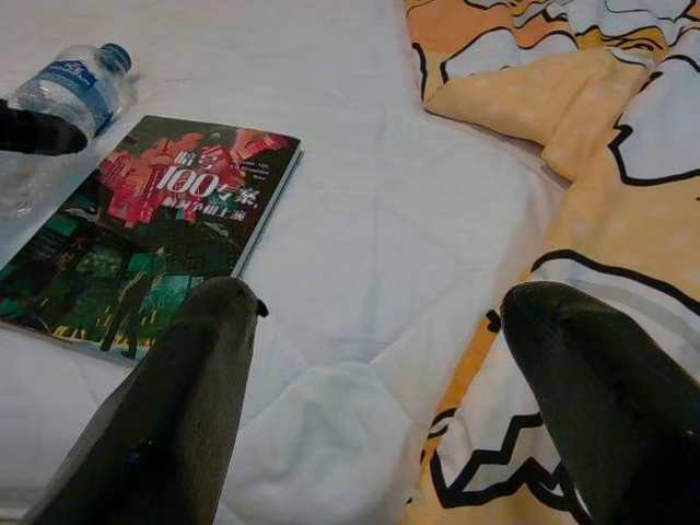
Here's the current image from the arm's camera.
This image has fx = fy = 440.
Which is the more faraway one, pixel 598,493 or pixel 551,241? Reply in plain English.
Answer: Probably pixel 551,241.
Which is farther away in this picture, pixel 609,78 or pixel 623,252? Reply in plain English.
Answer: Pixel 609,78 is further away.
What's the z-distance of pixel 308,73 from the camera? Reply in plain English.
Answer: Somewhere near 439 mm.
